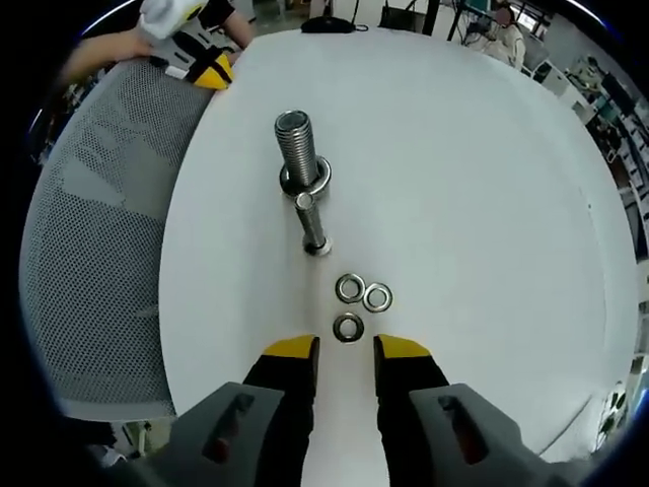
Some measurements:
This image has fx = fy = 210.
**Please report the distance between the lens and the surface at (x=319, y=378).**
around 11.8 centimetres

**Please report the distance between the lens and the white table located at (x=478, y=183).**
around 16.3 centimetres

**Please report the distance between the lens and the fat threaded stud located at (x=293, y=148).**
around 10.6 centimetres

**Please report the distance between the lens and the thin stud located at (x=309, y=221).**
around 9.9 centimetres

